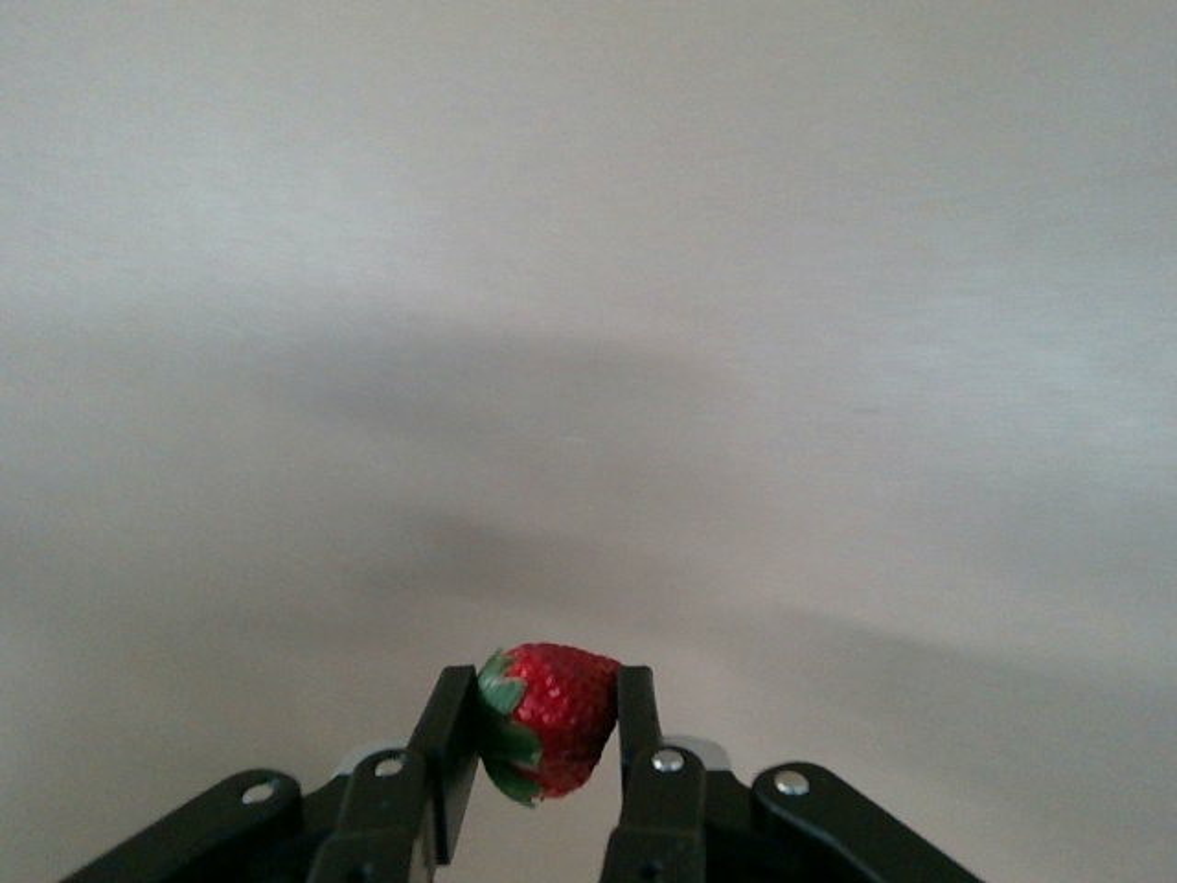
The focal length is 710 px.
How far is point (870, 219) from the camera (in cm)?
23.3
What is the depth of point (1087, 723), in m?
0.237
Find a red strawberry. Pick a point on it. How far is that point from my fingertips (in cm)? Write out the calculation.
Where the fingertips would meet: at (546, 703), depth: about 16.4 cm
Red strawberry: at (548, 694), depth: about 14.5 cm
Forward = object depth - fingertip depth = 14.5 - 16.4 = -1.9 cm
Right of the fingertips: about 0.2 cm
Down from the fingertips: about -0.9 cm
Total distance = sqrt(forward^2 + right^2 + down^2) = sqrt((-1.9)^2 + 0.2^2 + (-0.9)^2) = 2.1 cm
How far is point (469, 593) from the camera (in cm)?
27.5
